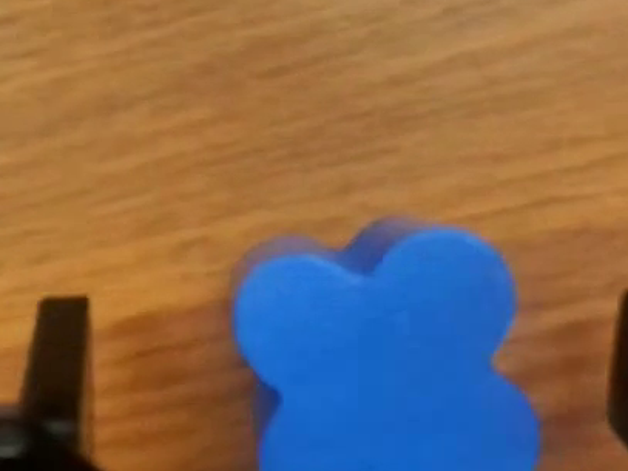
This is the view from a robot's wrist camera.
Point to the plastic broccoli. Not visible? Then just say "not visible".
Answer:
not visible
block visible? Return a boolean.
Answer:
True
